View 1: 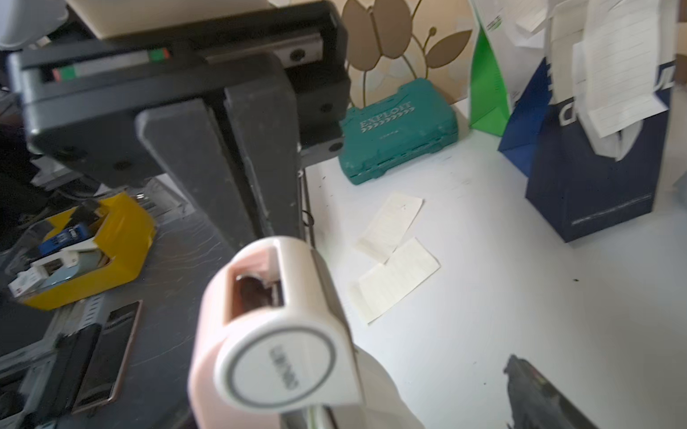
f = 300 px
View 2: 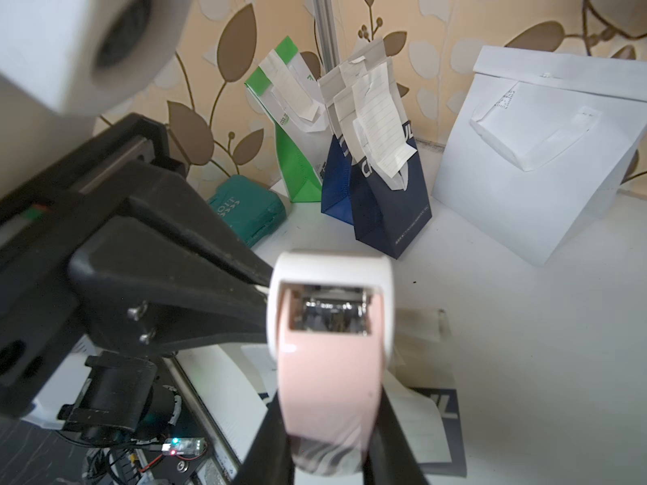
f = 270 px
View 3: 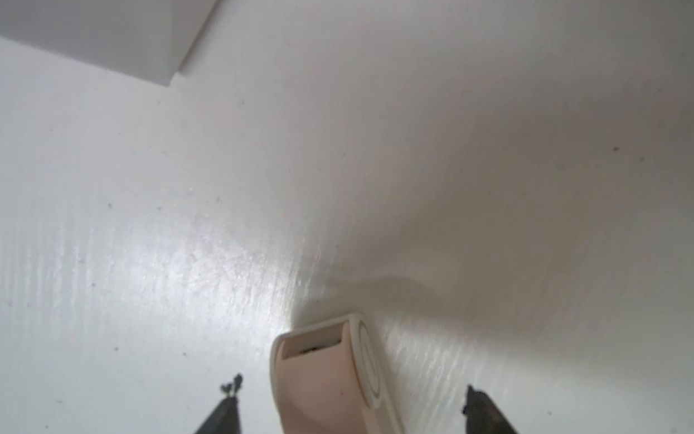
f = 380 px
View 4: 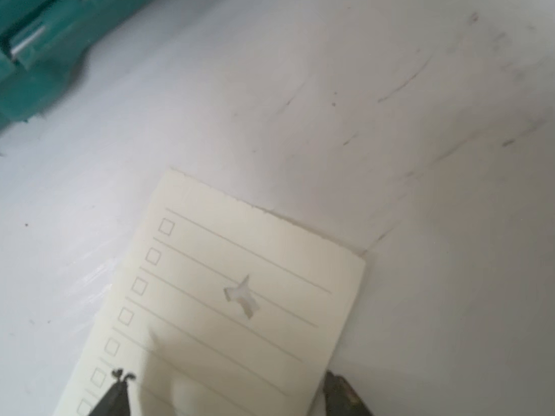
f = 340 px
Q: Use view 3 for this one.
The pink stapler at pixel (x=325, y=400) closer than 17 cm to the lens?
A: Yes.
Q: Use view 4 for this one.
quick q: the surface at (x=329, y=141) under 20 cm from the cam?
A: Yes.
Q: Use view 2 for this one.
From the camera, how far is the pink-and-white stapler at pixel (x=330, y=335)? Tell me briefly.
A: Estimated at 6.5 cm.
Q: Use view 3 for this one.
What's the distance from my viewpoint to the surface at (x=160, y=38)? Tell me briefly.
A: Estimated at 10.7 cm.
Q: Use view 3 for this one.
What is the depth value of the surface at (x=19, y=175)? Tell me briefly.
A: The depth is 11.9 cm.
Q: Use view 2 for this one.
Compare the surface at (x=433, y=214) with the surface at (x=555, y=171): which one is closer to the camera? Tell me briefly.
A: That would be the surface at (x=555, y=171).
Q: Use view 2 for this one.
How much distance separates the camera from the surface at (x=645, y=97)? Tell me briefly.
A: 30.0 cm, roughly.
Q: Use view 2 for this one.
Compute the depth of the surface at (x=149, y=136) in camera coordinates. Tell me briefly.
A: I'd estimate 13.6 cm.
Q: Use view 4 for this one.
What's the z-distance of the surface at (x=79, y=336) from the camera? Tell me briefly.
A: 9.8 cm.
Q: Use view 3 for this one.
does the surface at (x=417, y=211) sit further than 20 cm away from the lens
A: No.
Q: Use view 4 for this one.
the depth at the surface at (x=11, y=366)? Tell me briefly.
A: It's about 9.6 cm away.
